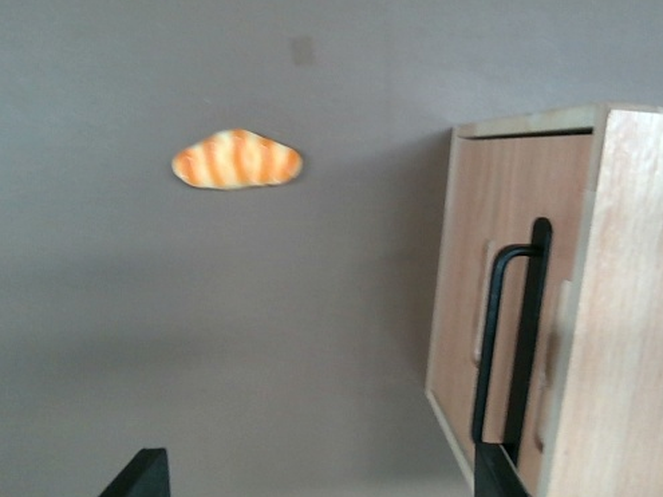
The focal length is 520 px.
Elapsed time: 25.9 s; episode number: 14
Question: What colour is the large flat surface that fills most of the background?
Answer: Grey

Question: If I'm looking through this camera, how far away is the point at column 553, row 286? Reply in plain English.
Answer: Close to 343 millimetres.

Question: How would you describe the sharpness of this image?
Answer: The image is somewhat soft and grainy, with little fine detail.

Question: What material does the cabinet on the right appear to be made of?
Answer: Light wood

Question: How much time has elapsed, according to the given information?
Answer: 25.9 s

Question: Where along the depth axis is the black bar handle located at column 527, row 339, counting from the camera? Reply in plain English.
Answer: 373 millimetres or so.

